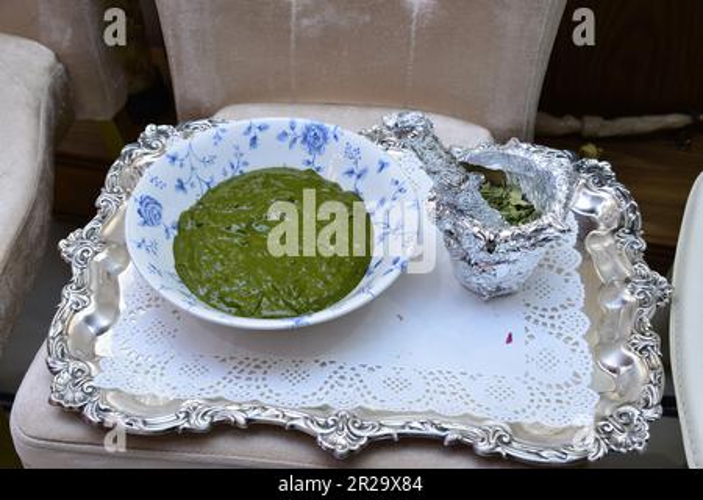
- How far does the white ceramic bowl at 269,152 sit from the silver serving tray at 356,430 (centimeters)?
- The distance from the silver serving tray at 356,430 to the white ceramic bowl at 269,152 is 25.0 centimeters.
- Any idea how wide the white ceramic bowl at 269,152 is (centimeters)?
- The real width of the white ceramic bowl at 269,152 is roughly 22.3 centimeters.
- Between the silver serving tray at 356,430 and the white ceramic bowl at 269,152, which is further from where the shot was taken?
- Between the silver serving tray at 356,430 and the white ceramic bowl at 269,152, the one that lies farther from the camera is the white ceramic bowl.
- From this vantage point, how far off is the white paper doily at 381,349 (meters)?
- In this image, the depth of the white paper doily at 381,349 is roughly 0.862 meters.
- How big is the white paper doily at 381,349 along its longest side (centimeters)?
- Measured along its longest side, the white paper doily at 381,349 is about 35.4 centimeters.
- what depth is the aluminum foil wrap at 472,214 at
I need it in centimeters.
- The range from the camera to the aluminum foil wrap at 472,214 is 85.0 centimeters.
